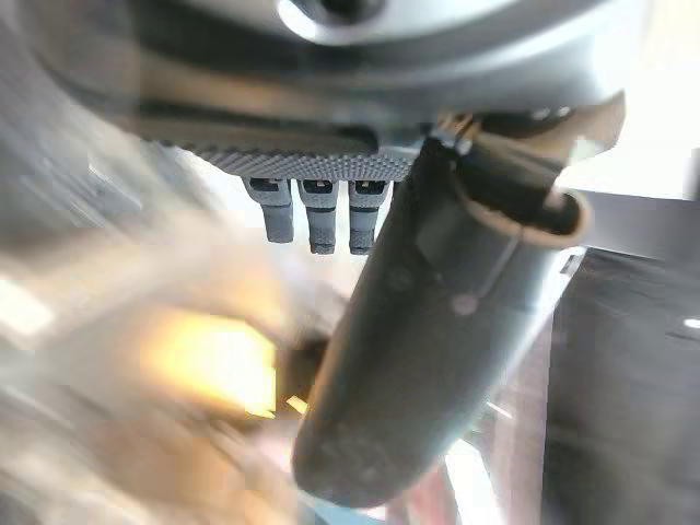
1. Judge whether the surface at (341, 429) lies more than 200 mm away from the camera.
No
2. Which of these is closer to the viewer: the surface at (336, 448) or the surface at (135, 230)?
The surface at (336, 448)
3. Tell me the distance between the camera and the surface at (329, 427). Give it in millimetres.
87 mm
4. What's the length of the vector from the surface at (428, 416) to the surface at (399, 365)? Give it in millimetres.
15 mm
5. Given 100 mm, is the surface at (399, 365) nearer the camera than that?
Yes
